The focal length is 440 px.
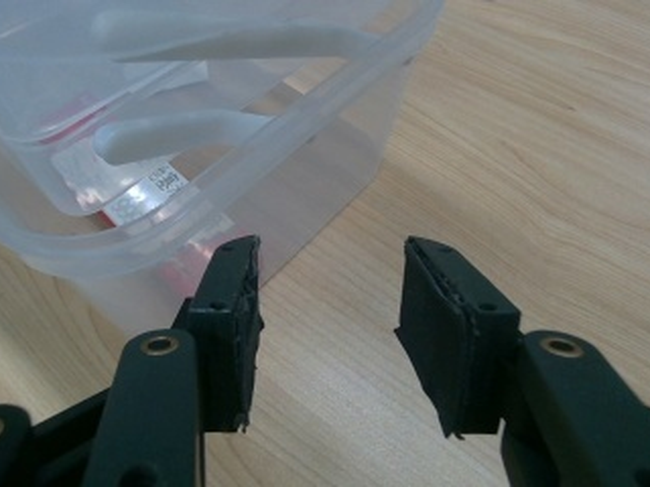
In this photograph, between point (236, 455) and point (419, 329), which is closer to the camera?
point (419, 329)

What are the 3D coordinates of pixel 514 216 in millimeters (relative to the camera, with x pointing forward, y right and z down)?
(250, 104, -15)

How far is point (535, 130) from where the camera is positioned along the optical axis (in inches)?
11.21

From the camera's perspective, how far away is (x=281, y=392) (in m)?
0.194

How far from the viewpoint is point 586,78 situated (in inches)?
12.33

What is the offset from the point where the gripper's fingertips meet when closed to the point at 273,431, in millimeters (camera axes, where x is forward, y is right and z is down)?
(73, -23, 73)

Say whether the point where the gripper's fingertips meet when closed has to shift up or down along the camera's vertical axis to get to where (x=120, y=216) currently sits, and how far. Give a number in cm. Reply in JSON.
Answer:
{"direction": "up", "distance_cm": 2.1}

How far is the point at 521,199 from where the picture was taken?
10.08 inches

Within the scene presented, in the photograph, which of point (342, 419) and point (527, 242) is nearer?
point (342, 419)

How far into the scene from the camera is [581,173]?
269 mm

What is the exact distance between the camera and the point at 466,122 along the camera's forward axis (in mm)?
285

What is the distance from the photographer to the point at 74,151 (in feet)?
0.792

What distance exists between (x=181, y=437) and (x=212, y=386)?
0.023m

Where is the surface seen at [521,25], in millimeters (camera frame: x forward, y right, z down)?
(341, 147, -165)

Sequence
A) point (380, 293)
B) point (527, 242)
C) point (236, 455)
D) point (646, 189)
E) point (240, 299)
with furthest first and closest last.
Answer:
point (646, 189) → point (527, 242) → point (380, 293) → point (236, 455) → point (240, 299)

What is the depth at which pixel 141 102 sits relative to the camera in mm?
272

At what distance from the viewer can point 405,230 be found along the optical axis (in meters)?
0.240

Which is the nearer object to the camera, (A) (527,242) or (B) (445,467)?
(B) (445,467)

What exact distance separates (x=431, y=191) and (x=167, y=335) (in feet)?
0.682

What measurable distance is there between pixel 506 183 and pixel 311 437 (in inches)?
6.95

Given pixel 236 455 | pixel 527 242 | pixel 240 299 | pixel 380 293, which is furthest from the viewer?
pixel 527 242

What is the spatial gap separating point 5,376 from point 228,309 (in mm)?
173

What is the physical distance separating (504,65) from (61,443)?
339 mm

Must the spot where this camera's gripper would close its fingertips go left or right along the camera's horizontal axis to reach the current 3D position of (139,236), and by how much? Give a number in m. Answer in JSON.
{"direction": "left", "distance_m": 0.053}

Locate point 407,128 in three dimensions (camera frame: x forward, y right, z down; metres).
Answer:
(0.279, 0.051, -0.072)

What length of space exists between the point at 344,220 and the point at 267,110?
97mm

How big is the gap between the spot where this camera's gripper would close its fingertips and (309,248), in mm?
118
